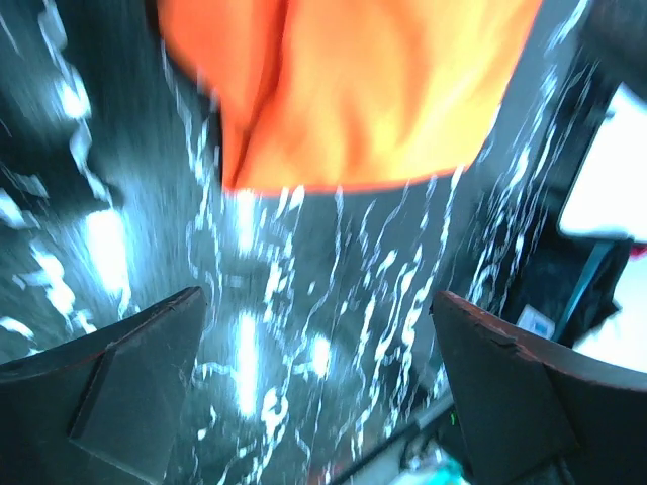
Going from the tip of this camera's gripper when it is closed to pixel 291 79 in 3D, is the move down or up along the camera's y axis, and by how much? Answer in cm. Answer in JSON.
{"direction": "up", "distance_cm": 8.4}

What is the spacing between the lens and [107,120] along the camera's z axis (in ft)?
0.499

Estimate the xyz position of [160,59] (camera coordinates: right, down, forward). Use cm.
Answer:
(-6.5, -7.4, 15.5)

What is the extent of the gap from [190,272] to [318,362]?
0.159 m

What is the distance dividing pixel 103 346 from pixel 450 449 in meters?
0.622

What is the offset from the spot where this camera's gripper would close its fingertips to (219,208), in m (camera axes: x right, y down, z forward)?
(-0.052, -0.039, 0.053)

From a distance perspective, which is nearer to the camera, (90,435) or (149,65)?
(90,435)

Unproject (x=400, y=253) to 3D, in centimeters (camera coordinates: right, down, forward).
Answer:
(6.5, 0.6, 33.6)

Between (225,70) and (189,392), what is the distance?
7.52 inches

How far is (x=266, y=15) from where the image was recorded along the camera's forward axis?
0.140m

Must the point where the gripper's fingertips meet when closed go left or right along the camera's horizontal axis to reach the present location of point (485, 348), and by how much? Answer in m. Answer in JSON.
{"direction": "right", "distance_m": 0.044}

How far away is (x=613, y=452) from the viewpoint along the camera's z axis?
0.058 metres

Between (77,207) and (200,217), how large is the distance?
0.179ft

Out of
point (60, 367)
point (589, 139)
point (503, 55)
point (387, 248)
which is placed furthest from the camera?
point (589, 139)

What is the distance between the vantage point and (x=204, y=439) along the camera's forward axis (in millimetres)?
274

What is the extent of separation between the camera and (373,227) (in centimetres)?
29.6

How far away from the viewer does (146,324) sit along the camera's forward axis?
0.340 feet

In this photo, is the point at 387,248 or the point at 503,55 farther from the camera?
the point at 387,248

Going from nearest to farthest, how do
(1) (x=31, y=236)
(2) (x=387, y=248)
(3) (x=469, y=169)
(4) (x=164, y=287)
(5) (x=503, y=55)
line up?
(1) (x=31, y=236) < (4) (x=164, y=287) < (5) (x=503, y=55) < (2) (x=387, y=248) < (3) (x=469, y=169)

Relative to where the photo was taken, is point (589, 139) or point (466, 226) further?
point (589, 139)

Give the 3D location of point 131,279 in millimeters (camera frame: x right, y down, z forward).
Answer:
(-92, 16, 187)

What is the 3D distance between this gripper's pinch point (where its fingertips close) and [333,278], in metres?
0.141

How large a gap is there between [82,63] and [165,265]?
94 mm

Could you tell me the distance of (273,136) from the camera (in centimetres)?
17.2

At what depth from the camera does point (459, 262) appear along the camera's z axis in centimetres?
42.3

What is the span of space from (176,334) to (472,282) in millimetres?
418

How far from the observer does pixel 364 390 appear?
0.408 metres
